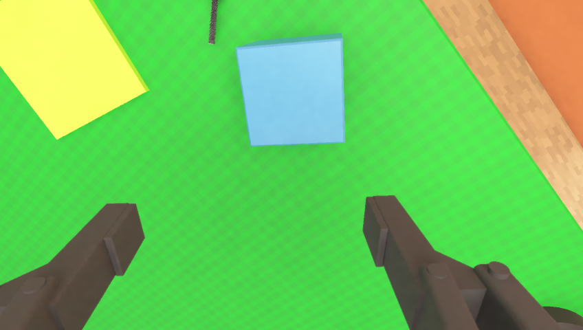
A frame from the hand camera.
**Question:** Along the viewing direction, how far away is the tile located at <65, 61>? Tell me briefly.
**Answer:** It's roughly 25.0 cm from the lens.

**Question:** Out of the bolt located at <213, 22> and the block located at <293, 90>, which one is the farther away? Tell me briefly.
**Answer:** The bolt is deeper.

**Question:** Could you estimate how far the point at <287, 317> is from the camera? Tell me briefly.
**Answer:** 34.1 cm or so.

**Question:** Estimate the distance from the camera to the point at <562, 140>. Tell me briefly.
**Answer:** The point at <562, 140> sits about 104.7 cm away.

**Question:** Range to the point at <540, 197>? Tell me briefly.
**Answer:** I'd say 25.1 cm.

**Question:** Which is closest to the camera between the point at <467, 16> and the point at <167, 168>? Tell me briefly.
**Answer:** It looks like the point at <167, 168> is nearer.

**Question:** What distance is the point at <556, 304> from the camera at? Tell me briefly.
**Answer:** The point at <556, 304> sits about 29.1 cm away.

